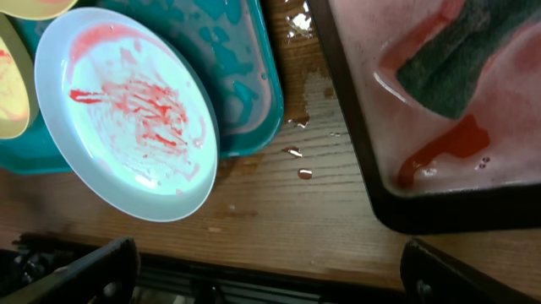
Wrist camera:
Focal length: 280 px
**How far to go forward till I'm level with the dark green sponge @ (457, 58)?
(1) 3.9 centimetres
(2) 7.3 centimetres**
(2)

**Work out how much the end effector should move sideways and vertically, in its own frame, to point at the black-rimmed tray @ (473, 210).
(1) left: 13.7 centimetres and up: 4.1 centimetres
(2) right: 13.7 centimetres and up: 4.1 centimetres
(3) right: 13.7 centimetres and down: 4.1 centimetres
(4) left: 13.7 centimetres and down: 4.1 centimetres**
(3)

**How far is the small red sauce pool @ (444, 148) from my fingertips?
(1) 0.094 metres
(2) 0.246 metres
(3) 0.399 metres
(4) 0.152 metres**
(4)

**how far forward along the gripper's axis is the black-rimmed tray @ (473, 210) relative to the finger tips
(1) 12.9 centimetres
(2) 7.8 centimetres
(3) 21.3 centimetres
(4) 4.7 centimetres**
(2)

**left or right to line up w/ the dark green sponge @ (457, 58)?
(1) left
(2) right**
(2)

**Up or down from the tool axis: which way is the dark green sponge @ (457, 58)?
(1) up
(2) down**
(1)

